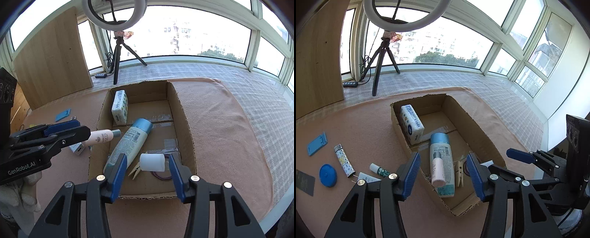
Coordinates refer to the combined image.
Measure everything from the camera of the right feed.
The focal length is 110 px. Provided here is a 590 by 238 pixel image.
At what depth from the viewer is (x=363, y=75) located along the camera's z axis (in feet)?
1.07

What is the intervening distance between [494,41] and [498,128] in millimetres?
713

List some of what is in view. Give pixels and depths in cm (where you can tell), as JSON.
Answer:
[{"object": "lighter", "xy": [344, 161]}, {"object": "clothespin", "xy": [459, 173], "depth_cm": 22.1}, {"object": "pink tube", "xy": [437, 171], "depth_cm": 18.5}, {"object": "tissue pack", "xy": [411, 126], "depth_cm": 21.4}]

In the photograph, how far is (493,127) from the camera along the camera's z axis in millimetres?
402

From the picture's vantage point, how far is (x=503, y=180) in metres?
0.07

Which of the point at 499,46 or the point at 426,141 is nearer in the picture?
the point at 426,141

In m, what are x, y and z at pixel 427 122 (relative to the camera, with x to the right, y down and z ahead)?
(-0.045, -0.005, 0.305)

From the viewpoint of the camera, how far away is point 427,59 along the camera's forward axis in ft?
1.78

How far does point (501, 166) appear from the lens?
22.8 cm

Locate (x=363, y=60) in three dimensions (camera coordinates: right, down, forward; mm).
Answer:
(-292, -233, 282)

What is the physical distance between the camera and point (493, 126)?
40.5 centimetres

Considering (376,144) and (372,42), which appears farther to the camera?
(372,42)

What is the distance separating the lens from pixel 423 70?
0.54 meters

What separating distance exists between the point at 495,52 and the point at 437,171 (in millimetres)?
940

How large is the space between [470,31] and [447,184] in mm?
777

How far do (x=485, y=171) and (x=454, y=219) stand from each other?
0.18 meters

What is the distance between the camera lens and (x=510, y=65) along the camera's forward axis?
3.605ft

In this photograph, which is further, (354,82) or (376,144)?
(354,82)
